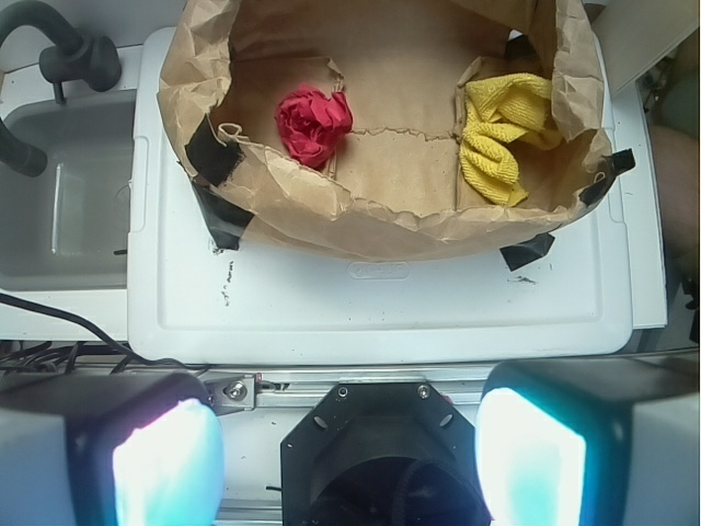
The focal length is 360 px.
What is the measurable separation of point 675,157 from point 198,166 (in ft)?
1.584

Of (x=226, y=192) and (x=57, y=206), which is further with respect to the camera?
(x=57, y=206)

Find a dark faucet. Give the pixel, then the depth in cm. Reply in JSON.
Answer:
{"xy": [67, 50], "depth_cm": 27.4}

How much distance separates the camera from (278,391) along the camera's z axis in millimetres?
281

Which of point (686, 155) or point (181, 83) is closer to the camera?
point (181, 83)

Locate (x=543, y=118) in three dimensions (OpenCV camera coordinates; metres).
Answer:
(0.142, -0.101, 0.235)

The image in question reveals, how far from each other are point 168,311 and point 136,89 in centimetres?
20.1

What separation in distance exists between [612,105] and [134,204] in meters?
0.422

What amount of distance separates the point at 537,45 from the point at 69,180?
395 millimetres

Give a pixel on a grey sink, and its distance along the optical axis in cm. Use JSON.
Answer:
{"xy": [67, 198], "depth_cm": 30.5}

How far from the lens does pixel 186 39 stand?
196 millimetres

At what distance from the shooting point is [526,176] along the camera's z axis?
0.940 ft

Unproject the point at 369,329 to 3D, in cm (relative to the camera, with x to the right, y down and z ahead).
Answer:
(2.9, 4.8, 28.5)

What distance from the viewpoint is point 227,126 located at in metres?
0.169

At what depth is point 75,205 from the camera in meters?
0.304

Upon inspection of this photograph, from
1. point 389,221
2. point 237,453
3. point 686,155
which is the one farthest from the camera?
point 686,155

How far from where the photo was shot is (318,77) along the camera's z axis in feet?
0.972

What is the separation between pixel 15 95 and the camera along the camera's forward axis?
316 mm

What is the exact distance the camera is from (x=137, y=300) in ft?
0.954
